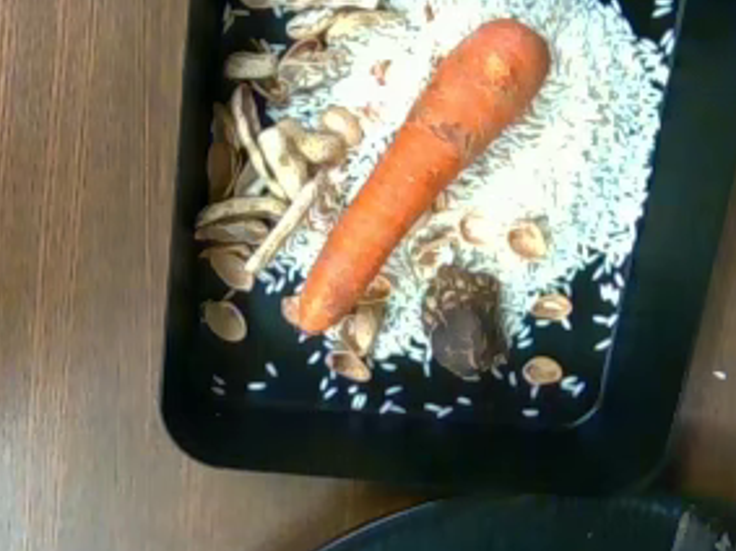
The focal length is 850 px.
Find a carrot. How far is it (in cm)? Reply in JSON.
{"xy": [409, 167], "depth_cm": 29.4}
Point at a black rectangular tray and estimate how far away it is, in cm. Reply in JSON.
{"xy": [477, 427], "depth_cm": 34.9}
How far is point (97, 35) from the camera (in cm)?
31.2
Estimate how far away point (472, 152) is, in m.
0.295
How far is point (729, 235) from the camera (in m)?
0.333
